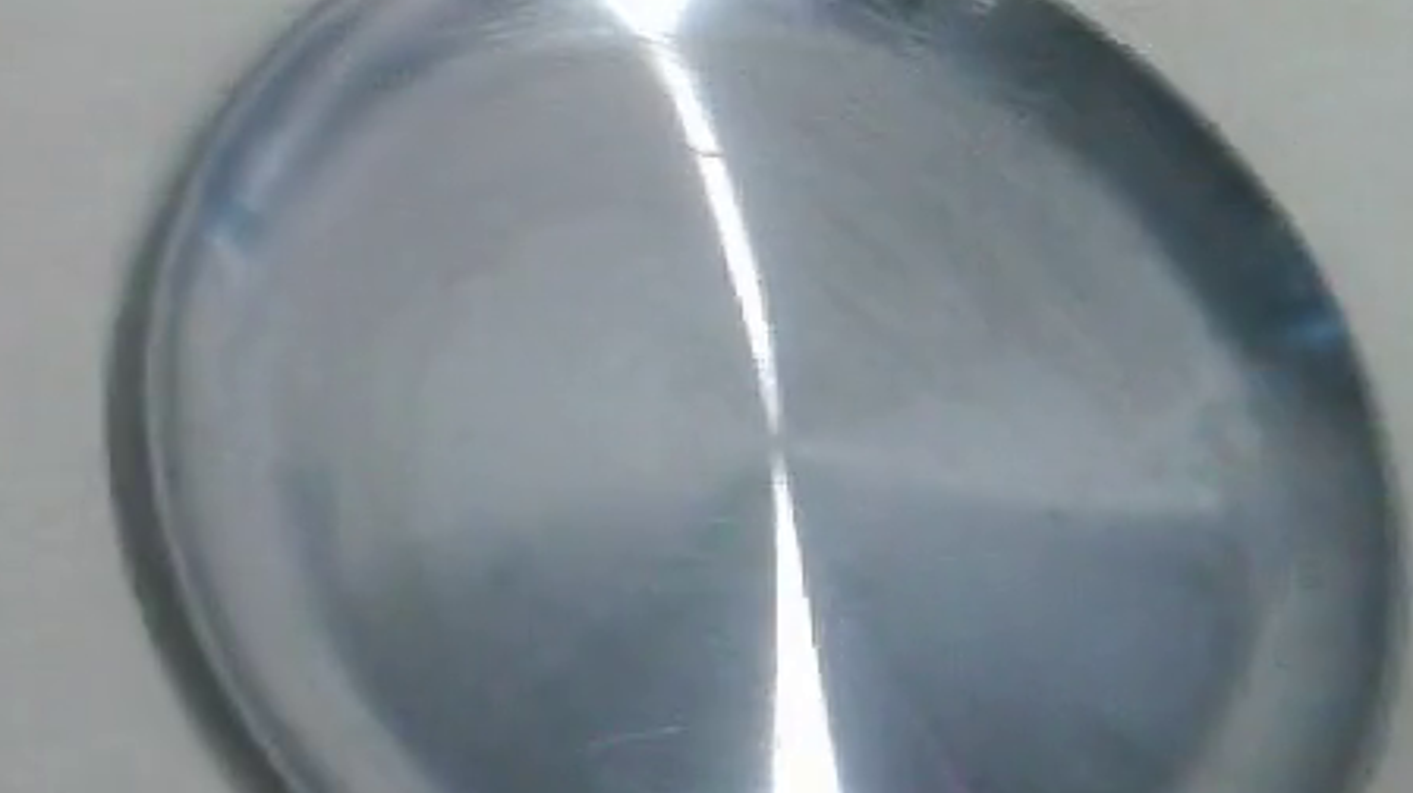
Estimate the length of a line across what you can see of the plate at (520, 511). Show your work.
True size ≈ 25.4 cm
Edge pixels: (121, 517), (1395, 517)
Size in pixels = 1395 - 121 = 1274 px
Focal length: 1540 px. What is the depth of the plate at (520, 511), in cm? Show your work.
Depth = focal length × true size / size in pixels = 1540 × 25.4 / 1274 = 30.7 cm
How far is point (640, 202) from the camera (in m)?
0.32
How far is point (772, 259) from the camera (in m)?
0.32
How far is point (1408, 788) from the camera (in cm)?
30.9
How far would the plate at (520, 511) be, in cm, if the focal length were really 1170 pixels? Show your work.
Depth = focal length × true size / size in pixels = 1170 × 25.4 / 1274 = 23.3 cm
